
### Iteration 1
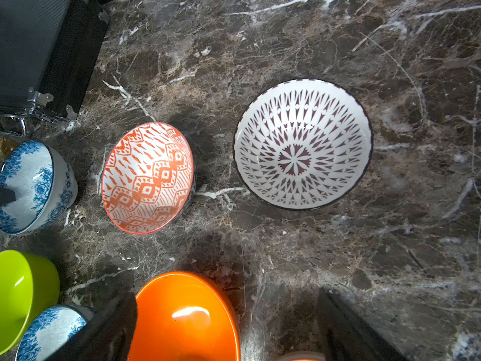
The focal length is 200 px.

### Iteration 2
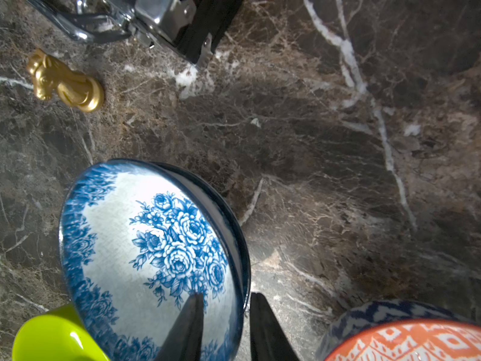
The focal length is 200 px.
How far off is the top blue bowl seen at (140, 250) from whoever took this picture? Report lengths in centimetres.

It's roughly 14.2 cm from the lens.

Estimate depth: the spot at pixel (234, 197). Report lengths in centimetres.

Roughly 16.4 cm.

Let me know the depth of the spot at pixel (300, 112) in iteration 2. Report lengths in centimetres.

Roughly 15.1 cm.

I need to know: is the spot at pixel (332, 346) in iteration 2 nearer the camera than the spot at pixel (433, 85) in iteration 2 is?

yes

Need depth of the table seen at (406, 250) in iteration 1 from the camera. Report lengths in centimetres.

The table seen at (406, 250) in iteration 1 sits about 20.1 cm away.

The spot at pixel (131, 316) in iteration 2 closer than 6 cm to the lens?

no

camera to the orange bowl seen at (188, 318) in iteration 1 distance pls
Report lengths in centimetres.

I'd say 21.2 cm.

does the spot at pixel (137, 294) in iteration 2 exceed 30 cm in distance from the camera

no

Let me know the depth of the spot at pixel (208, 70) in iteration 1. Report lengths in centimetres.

29.6 cm.

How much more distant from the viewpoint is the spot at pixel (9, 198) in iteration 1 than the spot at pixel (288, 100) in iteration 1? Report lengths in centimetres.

Estimated 3.6 cm.

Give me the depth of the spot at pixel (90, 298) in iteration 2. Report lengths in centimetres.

Its depth is about 12.4 cm.

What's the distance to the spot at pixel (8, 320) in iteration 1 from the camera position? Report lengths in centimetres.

Maybe 24.9 cm.

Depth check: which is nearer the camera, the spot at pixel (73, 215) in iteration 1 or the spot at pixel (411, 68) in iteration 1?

The spot at pixel (411, 68) in iteration 1 is closer.

